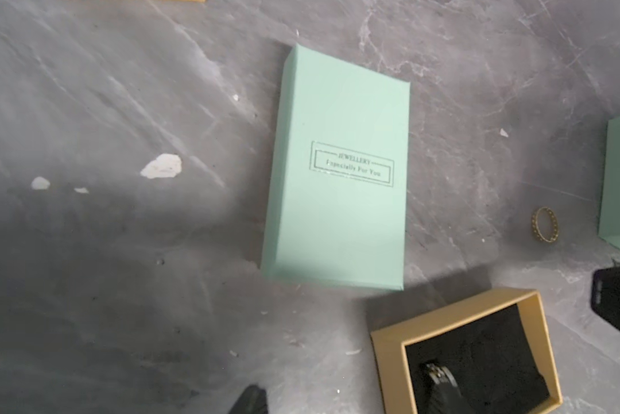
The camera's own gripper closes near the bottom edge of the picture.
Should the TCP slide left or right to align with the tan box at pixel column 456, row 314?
right
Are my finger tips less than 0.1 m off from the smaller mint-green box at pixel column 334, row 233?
yep
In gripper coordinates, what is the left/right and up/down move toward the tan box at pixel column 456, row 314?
right: 1.7 in, down: 1.3 in
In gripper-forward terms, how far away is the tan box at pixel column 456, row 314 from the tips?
roughly 2.4 in
